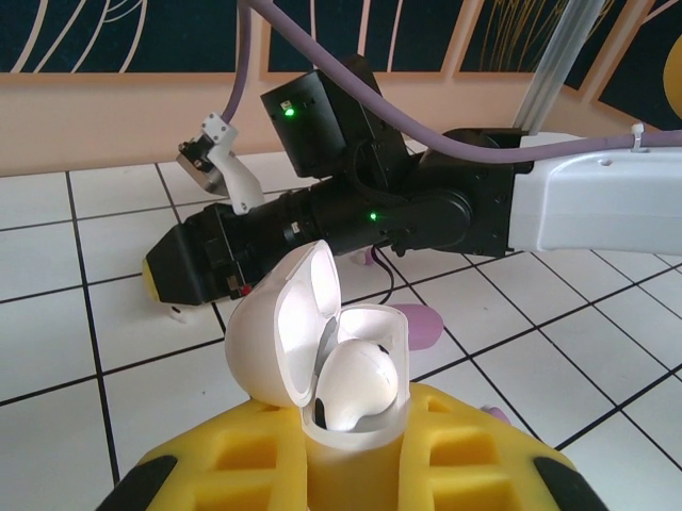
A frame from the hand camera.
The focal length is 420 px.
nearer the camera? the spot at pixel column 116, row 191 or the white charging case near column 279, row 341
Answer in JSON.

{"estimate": "white charging case near column 279, row 341"}

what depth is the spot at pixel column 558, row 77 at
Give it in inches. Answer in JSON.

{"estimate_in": 31.7}

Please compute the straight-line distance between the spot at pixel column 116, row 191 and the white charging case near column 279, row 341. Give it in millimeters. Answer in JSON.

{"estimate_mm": 492}

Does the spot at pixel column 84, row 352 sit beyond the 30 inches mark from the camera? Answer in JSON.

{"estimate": false}

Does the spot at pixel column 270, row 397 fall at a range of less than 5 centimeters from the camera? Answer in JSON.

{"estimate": false}

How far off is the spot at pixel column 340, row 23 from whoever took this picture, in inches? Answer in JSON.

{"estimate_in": 21.9}

